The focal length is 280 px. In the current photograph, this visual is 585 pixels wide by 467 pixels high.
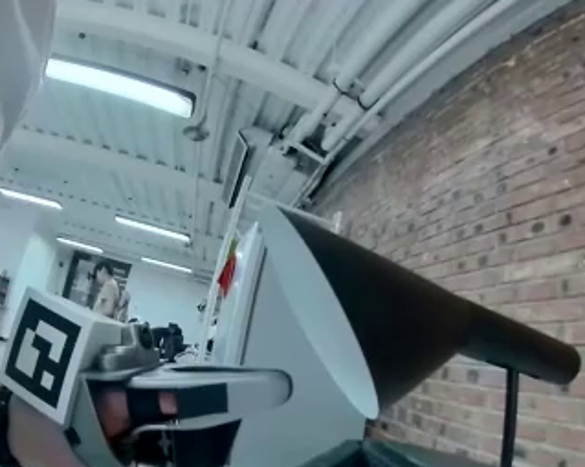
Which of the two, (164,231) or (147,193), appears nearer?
(147,193)

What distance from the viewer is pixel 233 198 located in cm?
315.2

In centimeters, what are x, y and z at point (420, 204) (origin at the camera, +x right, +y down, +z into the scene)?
(53.6, -14.2, 111.4)

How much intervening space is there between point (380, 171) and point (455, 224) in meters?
0.79

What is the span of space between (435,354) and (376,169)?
1.63 metres

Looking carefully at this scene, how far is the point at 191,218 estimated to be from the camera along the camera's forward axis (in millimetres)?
4702

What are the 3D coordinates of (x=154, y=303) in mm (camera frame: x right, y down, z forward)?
(-2740, 1251, 5328)

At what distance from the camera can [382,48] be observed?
1.38 meters

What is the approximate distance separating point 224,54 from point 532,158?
1.85 meters

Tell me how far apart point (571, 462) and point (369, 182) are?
1.63 m

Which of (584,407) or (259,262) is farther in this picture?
(259,262)

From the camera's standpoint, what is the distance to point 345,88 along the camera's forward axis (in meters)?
1.49

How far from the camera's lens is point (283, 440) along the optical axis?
0.73 m

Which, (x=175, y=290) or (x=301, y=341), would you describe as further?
(x=175, y=290)

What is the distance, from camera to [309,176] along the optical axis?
2.44 meters

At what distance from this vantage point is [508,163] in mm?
739

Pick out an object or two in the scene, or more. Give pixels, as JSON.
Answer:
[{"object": "shade", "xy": [327, 323]}]

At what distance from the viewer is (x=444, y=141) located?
1.11 meters
